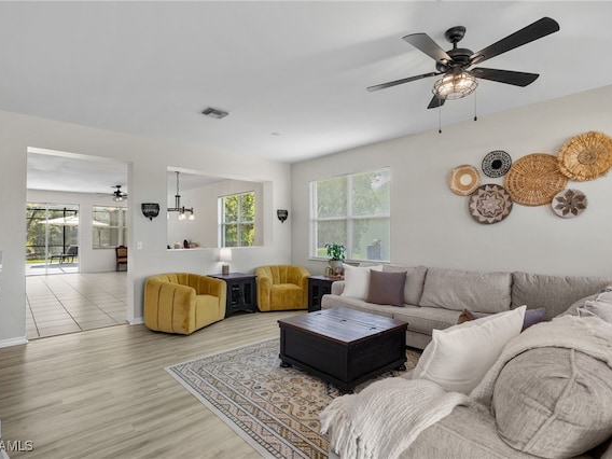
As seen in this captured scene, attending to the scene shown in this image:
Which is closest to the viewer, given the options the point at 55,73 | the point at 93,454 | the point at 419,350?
the point at 93,454

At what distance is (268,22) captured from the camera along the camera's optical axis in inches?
87.2

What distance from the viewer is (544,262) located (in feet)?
11.9

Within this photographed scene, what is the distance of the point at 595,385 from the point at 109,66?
3.60 meters

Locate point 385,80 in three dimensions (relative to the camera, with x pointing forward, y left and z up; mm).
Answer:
(3048, -739, 1395)

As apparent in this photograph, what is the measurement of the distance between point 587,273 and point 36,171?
9.68 metres

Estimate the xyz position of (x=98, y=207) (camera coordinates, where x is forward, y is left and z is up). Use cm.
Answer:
(1083, 693, 74)

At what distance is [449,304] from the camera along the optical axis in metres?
3.85

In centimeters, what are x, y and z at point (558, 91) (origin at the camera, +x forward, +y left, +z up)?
(333, -257, 141)

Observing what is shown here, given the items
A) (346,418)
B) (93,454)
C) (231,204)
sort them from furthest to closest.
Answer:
(231,204) → (93,454) → (346,418)

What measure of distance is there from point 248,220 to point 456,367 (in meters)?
7.16

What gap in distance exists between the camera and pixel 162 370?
3.13 meters

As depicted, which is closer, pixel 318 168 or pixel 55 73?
pixel 55 73

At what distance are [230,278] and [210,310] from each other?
81cm

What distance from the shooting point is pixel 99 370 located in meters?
3.12

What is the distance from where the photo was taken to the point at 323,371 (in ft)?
9.30

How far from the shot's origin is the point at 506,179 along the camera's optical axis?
152 inches

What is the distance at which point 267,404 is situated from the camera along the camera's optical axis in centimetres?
252

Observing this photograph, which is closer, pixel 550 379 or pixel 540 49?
pixel 550 379

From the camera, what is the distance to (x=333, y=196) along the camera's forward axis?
6035 millimetres

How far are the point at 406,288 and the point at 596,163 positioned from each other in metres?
2.37

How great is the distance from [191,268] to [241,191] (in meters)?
3.23

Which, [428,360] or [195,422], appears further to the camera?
[195,422]
